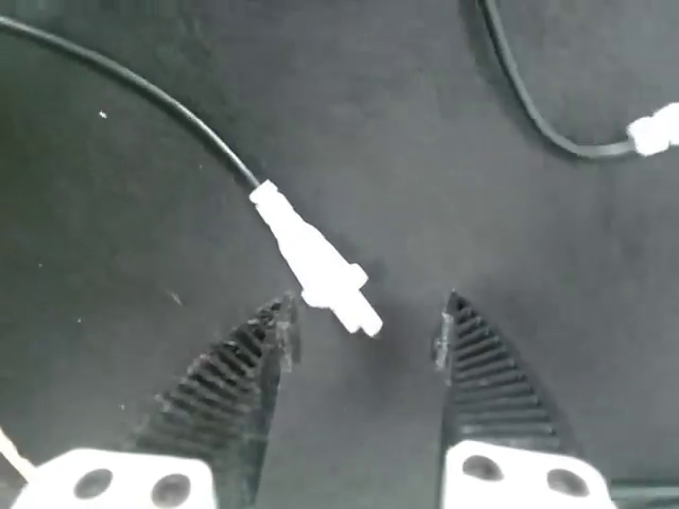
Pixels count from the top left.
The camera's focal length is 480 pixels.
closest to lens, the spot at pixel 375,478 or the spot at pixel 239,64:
The spot at pixel 239,64
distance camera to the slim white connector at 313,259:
15 cm
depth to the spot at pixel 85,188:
14 cm
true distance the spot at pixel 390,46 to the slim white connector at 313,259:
7 cm
